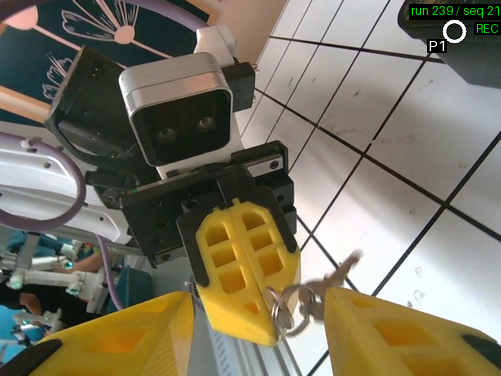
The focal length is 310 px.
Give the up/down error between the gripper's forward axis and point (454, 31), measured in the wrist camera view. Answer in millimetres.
Up by 76 mm
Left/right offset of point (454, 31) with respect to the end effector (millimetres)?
Right by 111 mm
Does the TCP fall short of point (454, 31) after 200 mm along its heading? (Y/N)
N
